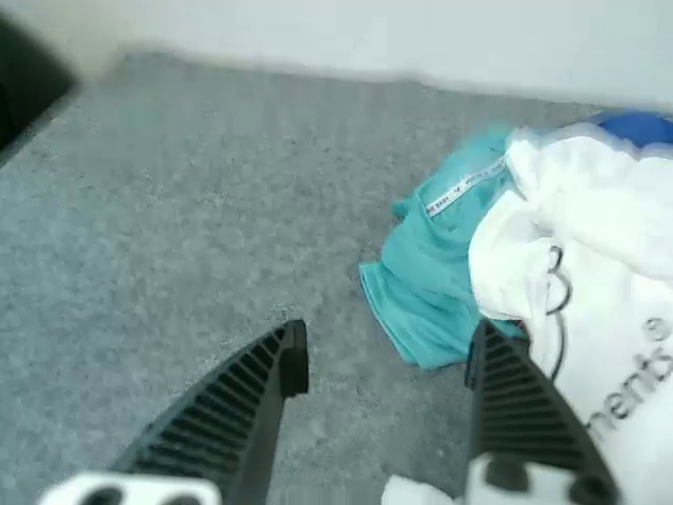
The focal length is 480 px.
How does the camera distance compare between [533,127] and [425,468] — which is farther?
[533,127]

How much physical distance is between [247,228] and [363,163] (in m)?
0.114

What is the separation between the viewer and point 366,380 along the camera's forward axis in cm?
31.1

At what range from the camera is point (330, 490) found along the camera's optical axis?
0.277 m

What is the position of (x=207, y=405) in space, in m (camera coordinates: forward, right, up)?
(0.095, -0.024, -0.031)

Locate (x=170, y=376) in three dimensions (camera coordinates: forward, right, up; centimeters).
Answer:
(31.1, -10.1, -8.3)

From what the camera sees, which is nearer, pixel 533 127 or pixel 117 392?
pixel 117 392

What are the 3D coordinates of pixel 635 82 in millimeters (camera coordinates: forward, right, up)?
(452, 293, 157)

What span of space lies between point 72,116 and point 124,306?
0.193m

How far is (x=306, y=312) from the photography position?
0.333m

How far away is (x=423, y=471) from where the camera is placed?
28.5 centimetres

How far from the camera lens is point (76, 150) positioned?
1.301 feet

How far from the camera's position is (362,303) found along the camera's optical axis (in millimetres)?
339

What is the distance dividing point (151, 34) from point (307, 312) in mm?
400

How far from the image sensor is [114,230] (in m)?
0.360

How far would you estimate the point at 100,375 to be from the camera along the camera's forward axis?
30.8 centimetres

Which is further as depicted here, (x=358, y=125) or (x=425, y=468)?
(x=358, y=125)

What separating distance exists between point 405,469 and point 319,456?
0.170ft

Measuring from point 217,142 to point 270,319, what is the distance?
0.167 metres

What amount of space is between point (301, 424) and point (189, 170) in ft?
0.719

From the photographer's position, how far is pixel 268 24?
0.501 m
